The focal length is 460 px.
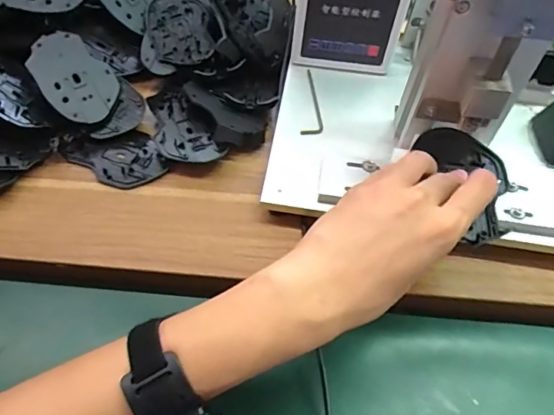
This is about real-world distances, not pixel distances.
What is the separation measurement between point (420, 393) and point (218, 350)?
0.186 metres

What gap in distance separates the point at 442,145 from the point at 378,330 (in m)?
0.163

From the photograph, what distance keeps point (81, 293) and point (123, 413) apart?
152mm

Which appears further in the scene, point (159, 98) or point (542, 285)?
point (159, 98)

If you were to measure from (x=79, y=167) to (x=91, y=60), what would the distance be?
12.3cm

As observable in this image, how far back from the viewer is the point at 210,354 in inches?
10.34

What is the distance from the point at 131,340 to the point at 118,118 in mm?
279

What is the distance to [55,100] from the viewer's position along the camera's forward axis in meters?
0.457

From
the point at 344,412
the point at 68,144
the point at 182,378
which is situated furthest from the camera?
the point at 68,144

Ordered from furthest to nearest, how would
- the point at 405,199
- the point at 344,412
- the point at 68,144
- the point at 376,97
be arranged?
the point at 376,97, the point at 68,144, the point at 344,412, the point at 405,199

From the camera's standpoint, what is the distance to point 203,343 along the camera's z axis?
0.265 meters

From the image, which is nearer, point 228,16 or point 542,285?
point 542,285

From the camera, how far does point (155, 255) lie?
393 mm

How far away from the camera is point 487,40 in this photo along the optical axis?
1.138ft

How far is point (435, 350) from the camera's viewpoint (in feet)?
1.267

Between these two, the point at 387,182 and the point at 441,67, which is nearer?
the point at 387,182

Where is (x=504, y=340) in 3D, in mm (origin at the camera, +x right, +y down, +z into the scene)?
(181, 108, 393)

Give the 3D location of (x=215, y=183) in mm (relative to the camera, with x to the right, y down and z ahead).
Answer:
(-62, -24, 456)

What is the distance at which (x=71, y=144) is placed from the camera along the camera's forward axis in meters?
0.455

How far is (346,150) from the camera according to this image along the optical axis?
0.462 metres

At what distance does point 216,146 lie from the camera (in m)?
0.465

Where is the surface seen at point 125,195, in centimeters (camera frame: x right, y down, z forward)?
(-14.5, -1.1, 43.1)

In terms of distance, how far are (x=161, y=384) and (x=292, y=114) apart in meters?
0.313
